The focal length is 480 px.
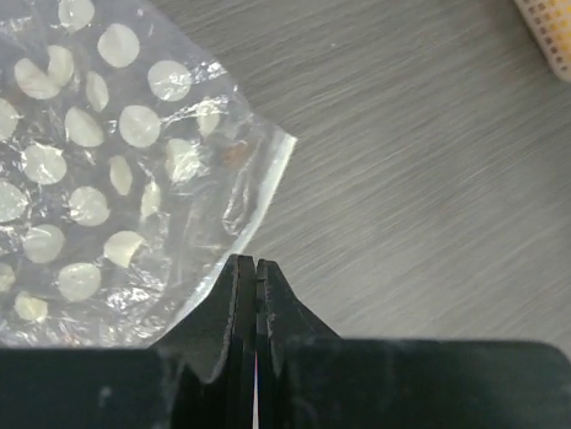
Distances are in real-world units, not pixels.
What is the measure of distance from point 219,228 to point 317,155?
0.099 meters

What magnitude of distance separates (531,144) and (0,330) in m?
0.472

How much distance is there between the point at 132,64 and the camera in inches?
13.65

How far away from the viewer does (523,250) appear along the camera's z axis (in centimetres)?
45.9

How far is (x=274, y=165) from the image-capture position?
38.1cm

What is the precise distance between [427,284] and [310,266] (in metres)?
0.112

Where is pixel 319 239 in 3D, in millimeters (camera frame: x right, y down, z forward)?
(27, 20, 394)

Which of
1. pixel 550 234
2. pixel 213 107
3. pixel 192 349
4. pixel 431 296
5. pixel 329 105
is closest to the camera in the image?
pixel 192 349

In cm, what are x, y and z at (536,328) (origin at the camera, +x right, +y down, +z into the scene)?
(23.6, 10.8, 46.4)

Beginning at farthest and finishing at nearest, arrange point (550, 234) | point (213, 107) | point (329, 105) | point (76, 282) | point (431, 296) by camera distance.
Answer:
1. point (550, 234)
2. point (431, 296)
3. point (329, 105)
4. point (213, 107)
5. point (76, 282)

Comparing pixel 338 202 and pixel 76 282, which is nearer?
pixel 76 282

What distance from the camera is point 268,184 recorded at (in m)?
0.380

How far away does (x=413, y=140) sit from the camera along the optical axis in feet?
1.382

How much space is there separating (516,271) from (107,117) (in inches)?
15.02

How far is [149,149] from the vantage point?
0.351 meters

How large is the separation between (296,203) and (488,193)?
7.30 inches

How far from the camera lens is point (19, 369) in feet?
0.106

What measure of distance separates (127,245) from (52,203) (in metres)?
0.059

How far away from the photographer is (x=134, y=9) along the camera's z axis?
0.347m

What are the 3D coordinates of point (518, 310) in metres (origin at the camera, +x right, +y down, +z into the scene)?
(0.217, 0.089, 0.457)

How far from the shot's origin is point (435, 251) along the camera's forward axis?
0.428 m

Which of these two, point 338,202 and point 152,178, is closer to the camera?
point 152,178

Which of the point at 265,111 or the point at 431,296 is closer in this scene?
the point at 265,111
